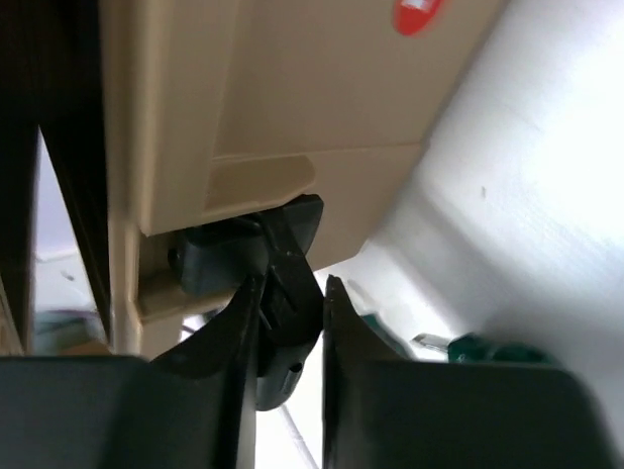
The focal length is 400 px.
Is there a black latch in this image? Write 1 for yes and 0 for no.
1

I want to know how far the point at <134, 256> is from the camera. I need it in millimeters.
146

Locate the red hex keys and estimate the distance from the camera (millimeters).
not in the image

